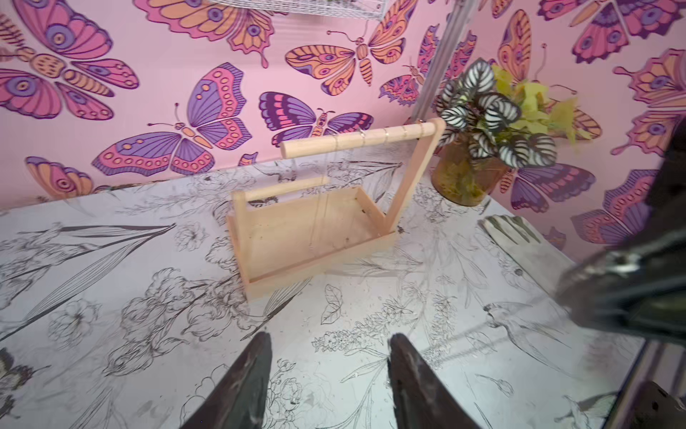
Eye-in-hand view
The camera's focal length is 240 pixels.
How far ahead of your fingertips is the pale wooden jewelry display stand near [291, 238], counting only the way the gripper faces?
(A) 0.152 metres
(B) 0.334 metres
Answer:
(B)
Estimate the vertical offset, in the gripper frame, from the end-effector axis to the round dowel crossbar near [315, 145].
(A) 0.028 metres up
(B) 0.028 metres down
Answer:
(A)
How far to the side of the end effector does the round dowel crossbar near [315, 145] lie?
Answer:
0.018 metres to the left.
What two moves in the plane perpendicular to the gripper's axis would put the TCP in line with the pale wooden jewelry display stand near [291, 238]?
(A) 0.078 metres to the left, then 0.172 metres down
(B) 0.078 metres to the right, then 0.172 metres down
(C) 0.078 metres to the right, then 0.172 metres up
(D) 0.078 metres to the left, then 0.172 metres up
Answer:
(A)
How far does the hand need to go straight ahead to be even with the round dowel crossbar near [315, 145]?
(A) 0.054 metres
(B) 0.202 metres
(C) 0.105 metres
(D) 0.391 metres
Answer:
(B)
